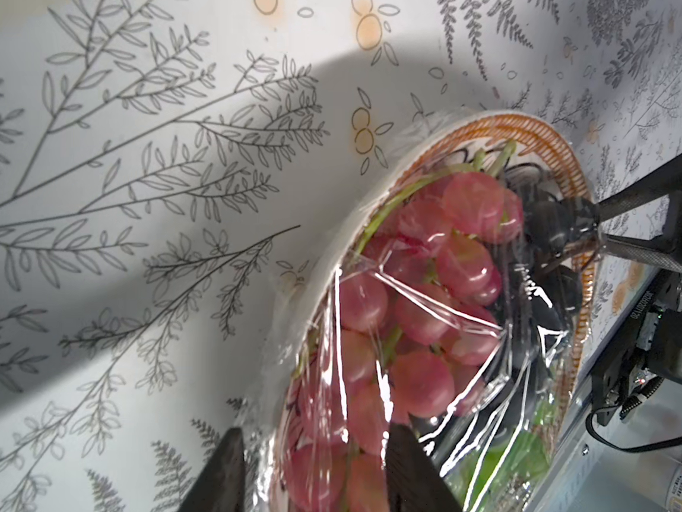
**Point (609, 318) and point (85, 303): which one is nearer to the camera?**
Point (85, 303).

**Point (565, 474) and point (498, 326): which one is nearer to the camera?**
Point (498, 326).

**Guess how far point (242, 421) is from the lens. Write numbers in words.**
Fourteen centimetres.

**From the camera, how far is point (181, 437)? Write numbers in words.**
Thirteen centimetres.

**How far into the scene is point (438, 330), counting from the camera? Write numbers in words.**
Thirteen centimetres.

